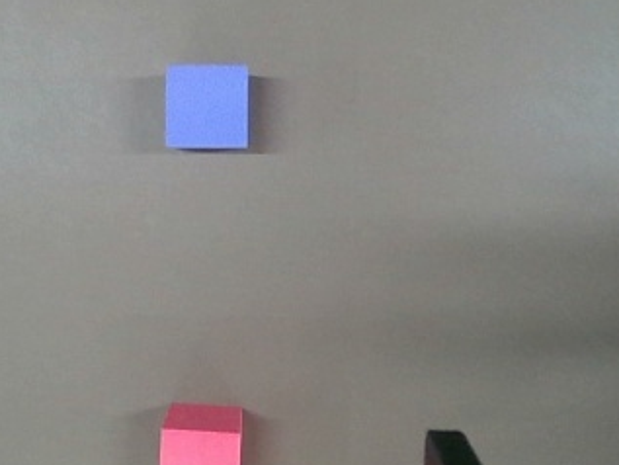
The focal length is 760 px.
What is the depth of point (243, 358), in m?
0.623
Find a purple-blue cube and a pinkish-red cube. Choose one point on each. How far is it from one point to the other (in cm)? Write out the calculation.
Purple-blue cube: pixel (206, 96), depth ≈ 55.6 cm
Pinkish-red cube: pixel (200, 434), depth ≈ 56.9 cm
Gap in the image plane ≈ 25.3 cm
Depth gap = 56.9 - 55.6 = 1.3 cm
Total distance = √(gap in the image plane² + depth gap²) = √(25.3² + 1.3²) = 25.3 cm
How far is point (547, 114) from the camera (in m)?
0.614
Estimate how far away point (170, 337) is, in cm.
62.3
